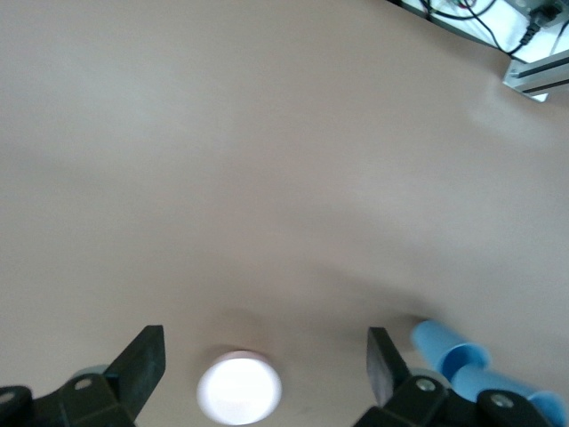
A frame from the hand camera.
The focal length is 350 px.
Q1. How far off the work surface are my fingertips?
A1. The drop is 15.2 in.

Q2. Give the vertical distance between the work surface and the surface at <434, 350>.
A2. It's 3.3 in up.

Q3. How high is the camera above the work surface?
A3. It's 21.2 in up.

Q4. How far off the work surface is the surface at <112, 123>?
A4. It's 0.0 in up.

